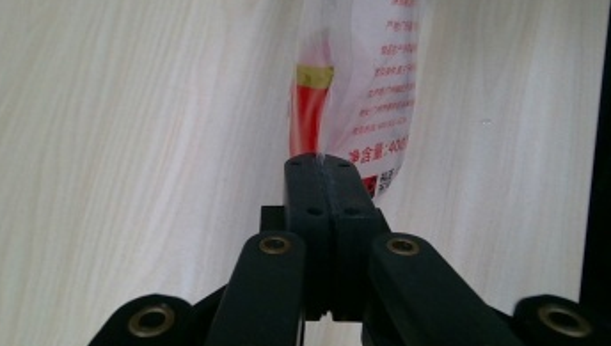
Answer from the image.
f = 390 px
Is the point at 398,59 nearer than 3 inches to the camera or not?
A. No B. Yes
A
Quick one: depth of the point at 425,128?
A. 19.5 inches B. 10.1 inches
B
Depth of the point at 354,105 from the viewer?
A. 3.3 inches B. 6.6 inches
B
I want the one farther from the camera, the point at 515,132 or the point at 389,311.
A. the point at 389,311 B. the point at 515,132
B
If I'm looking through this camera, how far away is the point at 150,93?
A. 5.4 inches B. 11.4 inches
B
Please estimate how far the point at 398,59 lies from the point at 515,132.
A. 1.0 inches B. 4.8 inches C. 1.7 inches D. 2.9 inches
B
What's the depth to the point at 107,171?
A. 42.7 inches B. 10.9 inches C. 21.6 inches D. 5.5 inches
B
